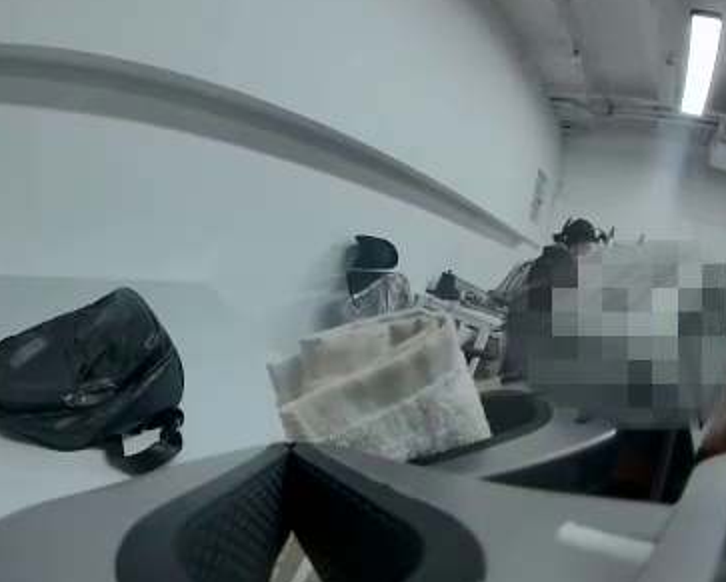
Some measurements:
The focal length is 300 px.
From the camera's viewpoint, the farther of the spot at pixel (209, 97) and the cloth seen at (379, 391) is the spot at pixel (209, 97).
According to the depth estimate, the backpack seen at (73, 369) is 303 mm from the camera.
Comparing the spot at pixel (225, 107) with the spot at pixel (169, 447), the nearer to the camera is the spot at pixel (169, 447).
